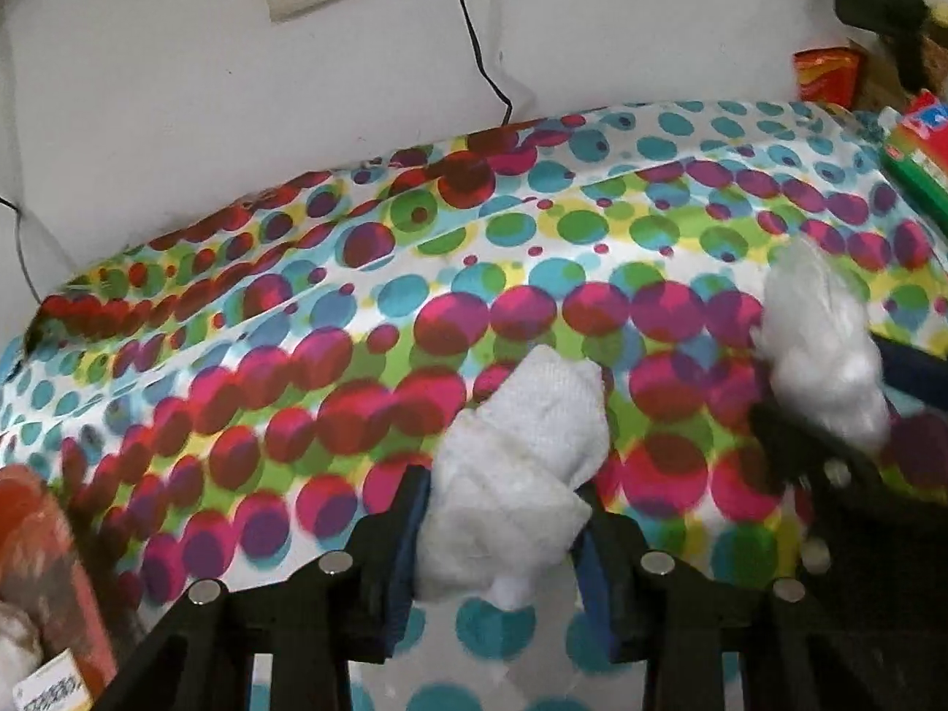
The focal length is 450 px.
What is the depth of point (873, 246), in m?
0.169
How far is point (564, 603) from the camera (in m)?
0.119
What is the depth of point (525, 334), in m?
0.175
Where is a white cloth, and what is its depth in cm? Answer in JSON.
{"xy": [505, 514], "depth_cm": 8.6}
